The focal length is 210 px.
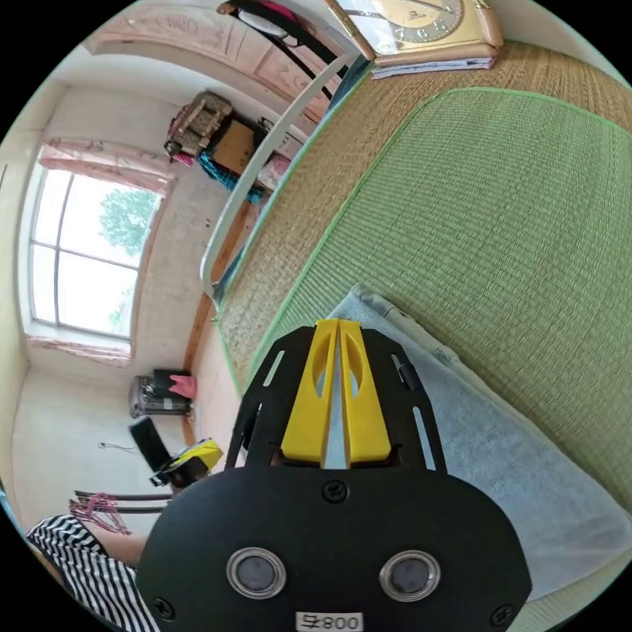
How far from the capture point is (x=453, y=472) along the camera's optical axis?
13.5cm

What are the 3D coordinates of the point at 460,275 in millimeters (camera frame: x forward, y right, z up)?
(194, 153, 45)

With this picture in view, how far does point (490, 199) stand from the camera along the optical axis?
173 mm

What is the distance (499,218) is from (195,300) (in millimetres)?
3398

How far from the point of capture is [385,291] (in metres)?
0.260

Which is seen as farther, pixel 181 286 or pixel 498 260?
pixel 181 286

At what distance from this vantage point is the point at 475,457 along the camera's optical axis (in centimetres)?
12.5

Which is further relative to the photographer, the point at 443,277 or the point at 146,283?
the point at 146,283

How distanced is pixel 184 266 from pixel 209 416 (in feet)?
6.467

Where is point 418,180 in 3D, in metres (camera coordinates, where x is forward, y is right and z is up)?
(0.249, 0.140, 0.195)

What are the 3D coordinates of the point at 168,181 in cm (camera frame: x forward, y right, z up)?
(182.6, -167.7, 149.3)

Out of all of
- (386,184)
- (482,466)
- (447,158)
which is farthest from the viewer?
(386,184)

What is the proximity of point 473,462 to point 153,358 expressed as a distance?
4.118 m

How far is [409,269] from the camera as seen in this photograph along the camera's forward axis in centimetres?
24.2

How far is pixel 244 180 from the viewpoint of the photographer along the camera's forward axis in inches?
21.48

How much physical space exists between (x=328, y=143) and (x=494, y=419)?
62.4 centimetres

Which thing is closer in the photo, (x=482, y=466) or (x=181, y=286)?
(x=482, y=466)

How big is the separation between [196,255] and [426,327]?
3029mm

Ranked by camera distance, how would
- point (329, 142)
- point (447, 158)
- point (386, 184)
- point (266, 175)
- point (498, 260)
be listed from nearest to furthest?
point (498, 260) < point (447, 158) < point (386, 184) < point (329, 142) < point (266, 175)

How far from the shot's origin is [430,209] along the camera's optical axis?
23.1 cm

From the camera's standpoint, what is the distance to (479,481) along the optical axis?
0.378 ft

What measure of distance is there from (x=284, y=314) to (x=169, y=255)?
9.207 feet

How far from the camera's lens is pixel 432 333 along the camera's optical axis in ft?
0.674
